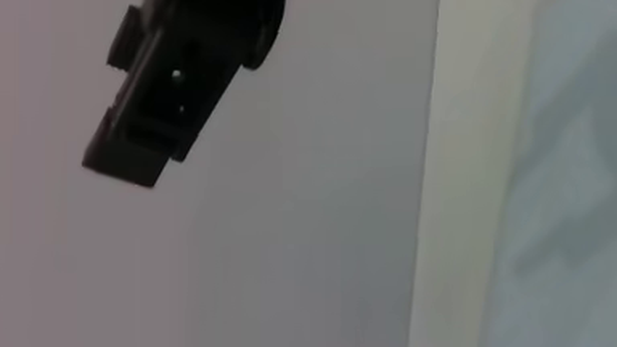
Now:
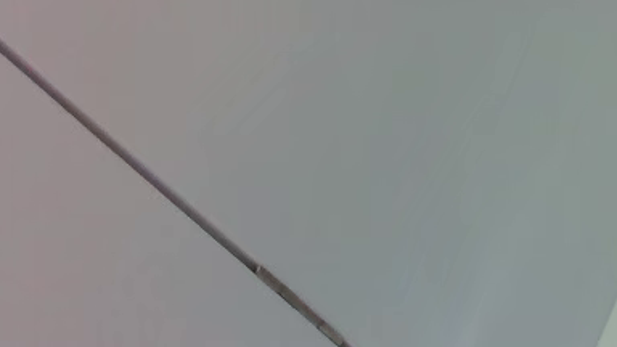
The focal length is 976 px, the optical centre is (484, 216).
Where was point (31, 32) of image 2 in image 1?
out of view
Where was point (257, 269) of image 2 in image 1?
out of view
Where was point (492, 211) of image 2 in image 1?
[244, 224]
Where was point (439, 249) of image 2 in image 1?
[197, 289]
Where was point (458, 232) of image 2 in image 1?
[213, 262]
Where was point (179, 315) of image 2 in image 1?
out of view
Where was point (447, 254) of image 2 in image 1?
[208, 291]
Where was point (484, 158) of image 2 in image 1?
[214, 172]
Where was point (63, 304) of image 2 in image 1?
out of view
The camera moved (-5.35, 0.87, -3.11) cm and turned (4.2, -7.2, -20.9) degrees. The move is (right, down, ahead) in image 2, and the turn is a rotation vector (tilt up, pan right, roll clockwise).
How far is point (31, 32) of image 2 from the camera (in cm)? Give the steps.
Match in image 1: out of view, so can't triangulate
Estimated depth ≈ 32.7 cm
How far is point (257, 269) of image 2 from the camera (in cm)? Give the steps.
Match in image 1: out of view, so can't triangulate
Estimated depth ≈ 36.8 cm
